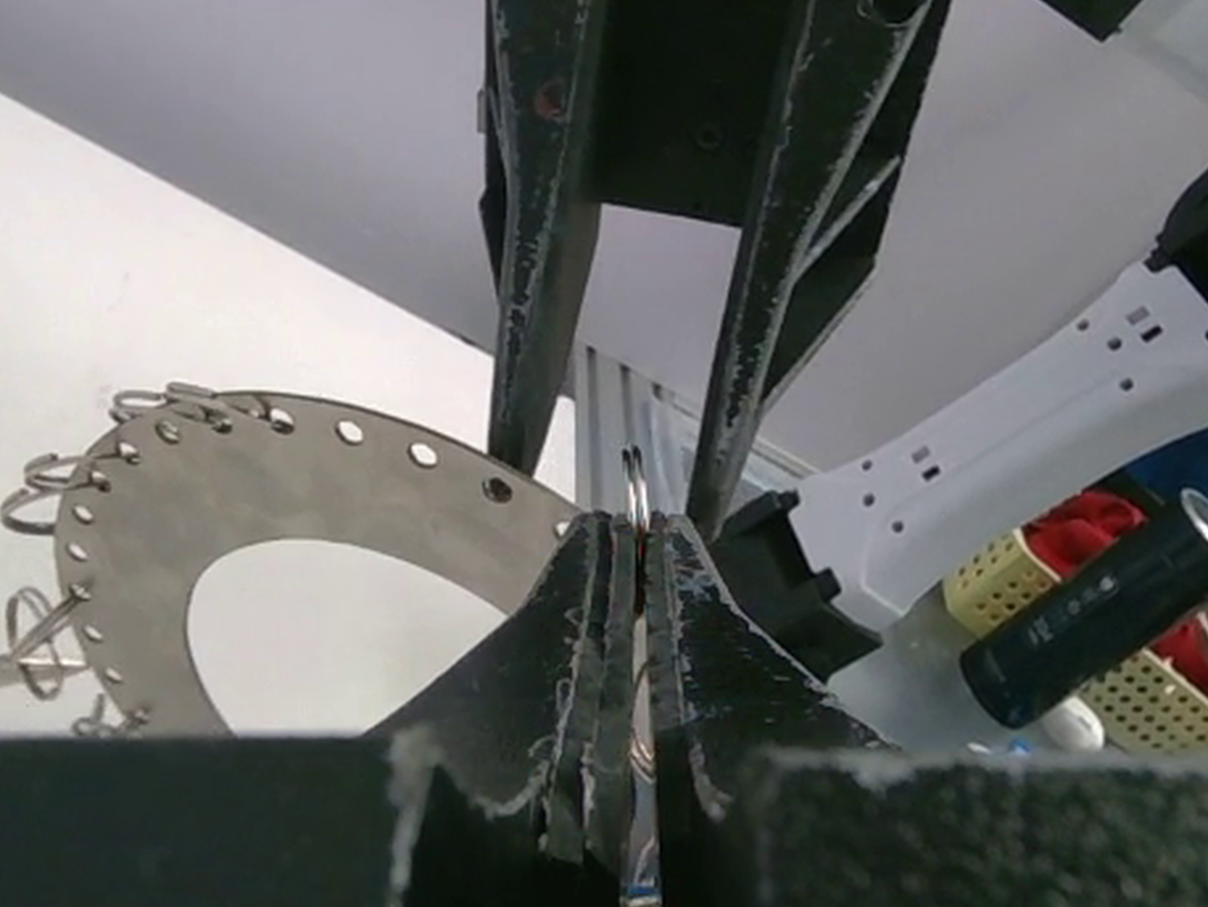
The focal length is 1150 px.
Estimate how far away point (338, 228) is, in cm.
71.8
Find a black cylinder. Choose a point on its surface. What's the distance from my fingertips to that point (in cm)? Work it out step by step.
Where the fingertips would meet: pixel (641, 540), depth ≈ 14.9 cm
Black cylinder: pixel (1177, 560), depth ≈ 75.7 cm
Forward = object depth - fingertip depth = 75.7 - 14.9 = 60.8 cm
Right of the fingertips ≈ 35.0 cm
Down from the fingertips ≈ 8.9 cm
Distance = √(forward² + right² + down²) = √(60.8² + 35.0² + 8.9²) = 70.7 cm
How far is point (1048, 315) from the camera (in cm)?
84.0
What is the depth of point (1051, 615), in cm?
79.9
